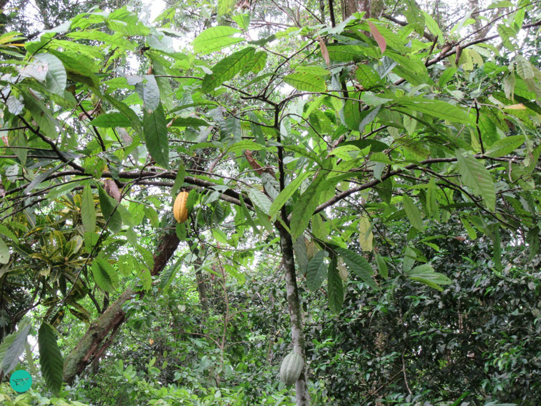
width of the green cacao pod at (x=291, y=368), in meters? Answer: My estimate is 0.10 meters.
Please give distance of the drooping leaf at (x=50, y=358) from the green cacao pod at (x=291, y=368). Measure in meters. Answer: About 1.04 meters.
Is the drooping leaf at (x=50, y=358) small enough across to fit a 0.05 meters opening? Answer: No.
